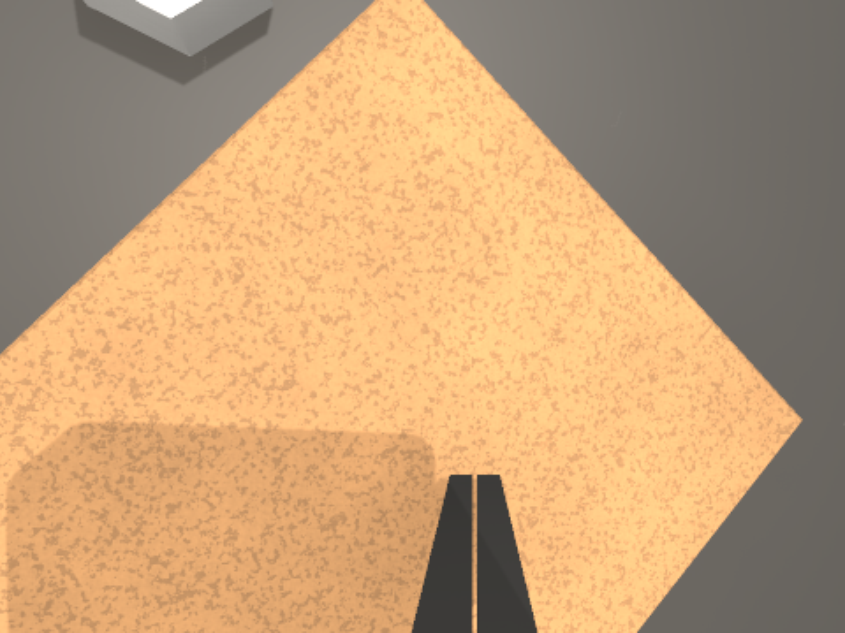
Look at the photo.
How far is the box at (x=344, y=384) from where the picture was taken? 12.1 cm
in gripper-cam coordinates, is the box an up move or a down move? Up
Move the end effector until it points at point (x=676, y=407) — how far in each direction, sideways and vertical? Right by 4.6 cm, up by 1.0 cm
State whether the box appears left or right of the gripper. Left
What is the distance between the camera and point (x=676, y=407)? 14.1 cm
